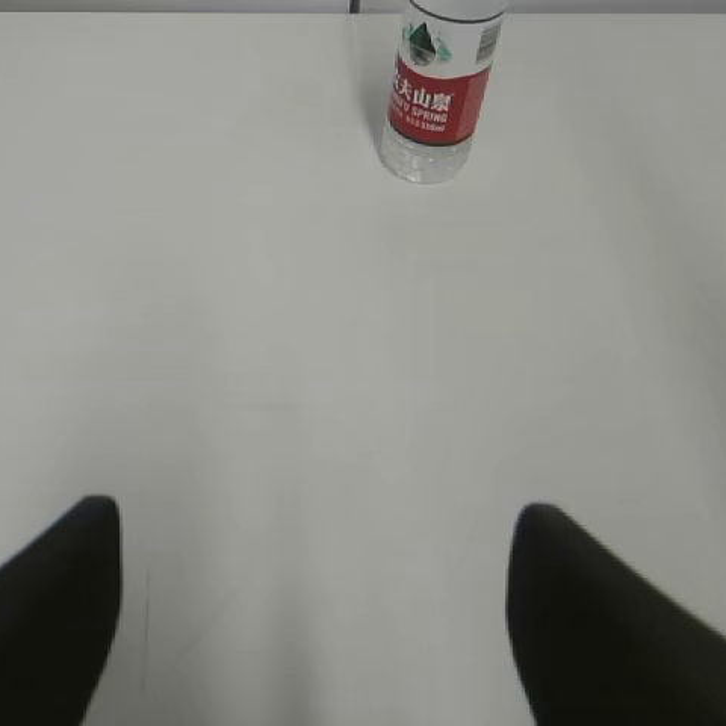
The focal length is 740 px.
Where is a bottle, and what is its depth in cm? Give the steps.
Position in the image: (448, 41)
Edges: (395, 75), (483, 97)
Apparent size = √((483 - 395)² + (97 - 75)²) = 91 px
Physical size ≈ 5.2 cm
Depth = focal length × physical size / apparent size = 740 × 5.2 / 91 = 42.3 cm
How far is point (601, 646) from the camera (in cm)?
8.7
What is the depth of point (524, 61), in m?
0.554
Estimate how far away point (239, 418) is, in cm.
34.8
